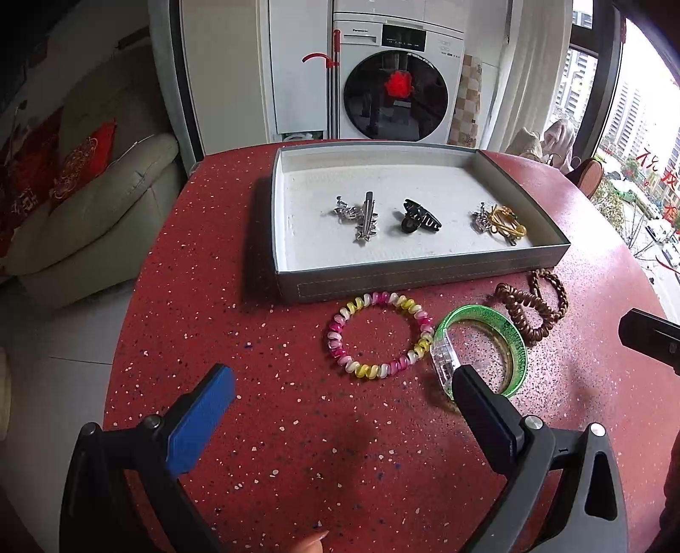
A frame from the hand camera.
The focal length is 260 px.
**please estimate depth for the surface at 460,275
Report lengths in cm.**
approximately 19.5 cm

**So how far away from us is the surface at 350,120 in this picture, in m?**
approximately 1.012 m

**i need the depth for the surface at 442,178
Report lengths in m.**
approximately 0.309 m

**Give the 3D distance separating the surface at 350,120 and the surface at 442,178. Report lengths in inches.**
approximately 37.3 in

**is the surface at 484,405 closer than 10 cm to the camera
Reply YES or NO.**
YES

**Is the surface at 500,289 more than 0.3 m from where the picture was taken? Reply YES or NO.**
NO

